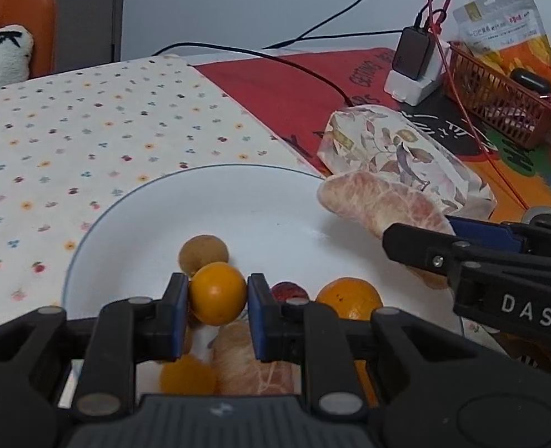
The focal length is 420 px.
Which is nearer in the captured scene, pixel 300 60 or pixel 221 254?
pixel 221 254

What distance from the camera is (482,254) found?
152mm

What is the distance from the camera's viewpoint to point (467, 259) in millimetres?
156

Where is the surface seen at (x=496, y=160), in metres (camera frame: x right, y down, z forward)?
(0.287, -0.074, 0.473)

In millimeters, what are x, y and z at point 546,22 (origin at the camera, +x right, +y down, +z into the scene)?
(463, -310, 516)

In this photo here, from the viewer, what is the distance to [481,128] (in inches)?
21.29

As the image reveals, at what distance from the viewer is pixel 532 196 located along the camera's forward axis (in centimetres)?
43.0

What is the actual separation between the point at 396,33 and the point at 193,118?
56.0cm

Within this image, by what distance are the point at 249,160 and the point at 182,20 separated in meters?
1.11

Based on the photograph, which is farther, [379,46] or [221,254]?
[379,46]

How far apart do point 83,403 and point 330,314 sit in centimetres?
6.3

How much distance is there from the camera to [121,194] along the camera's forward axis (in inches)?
10.92

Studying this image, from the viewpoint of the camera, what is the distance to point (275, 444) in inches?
2.14

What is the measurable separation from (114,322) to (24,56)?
67.9cm

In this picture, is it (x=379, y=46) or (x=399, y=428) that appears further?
(x=379, y=46)

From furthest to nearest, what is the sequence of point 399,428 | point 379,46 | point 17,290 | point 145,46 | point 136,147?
point 145,46
point 379,46
point 136,147
point 17,290
point 399,428

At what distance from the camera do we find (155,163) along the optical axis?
1.022ft

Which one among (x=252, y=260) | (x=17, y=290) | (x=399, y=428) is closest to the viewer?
(x=399, y=428)

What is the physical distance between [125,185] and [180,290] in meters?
0.18

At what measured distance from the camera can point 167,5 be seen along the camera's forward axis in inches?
49.30

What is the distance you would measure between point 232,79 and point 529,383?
1.459 feet

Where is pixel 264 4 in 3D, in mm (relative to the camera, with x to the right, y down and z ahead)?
(-17, -559, 957)

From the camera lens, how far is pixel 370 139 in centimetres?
31.2
